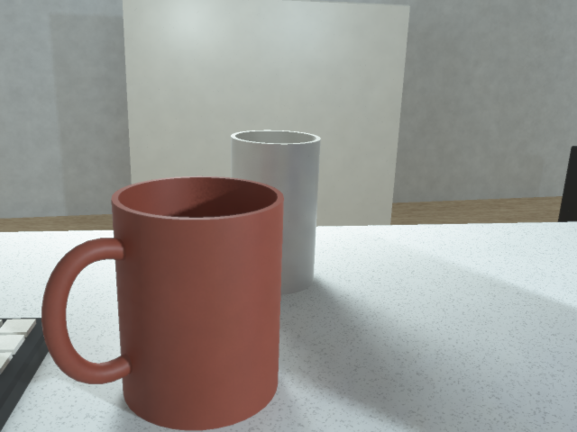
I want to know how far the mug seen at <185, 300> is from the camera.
About 10 in
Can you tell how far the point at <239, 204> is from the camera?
About 12 in
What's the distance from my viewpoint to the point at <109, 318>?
About 15 in
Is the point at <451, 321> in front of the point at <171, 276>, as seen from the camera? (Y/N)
N
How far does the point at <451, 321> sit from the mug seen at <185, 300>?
About 8 in
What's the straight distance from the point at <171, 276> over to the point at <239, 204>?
About 3 in
